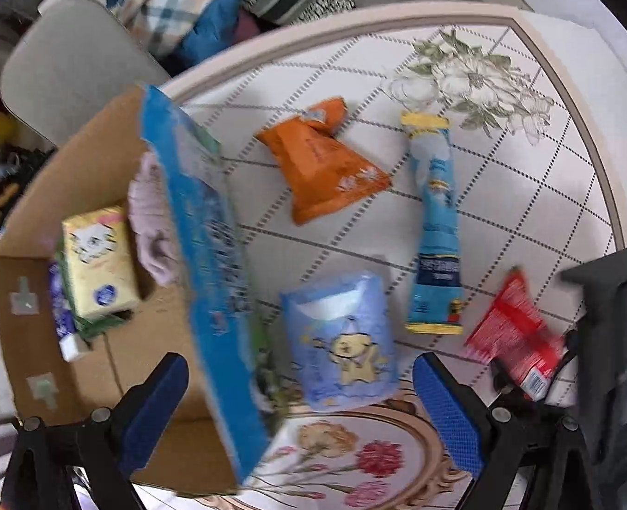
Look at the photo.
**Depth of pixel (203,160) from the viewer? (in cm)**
18.8 cm

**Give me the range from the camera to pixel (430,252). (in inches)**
7.3 in

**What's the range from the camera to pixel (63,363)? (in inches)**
10.1 in

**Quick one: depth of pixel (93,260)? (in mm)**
193 mm

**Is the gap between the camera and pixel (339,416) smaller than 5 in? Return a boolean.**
False

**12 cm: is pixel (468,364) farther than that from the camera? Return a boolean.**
True

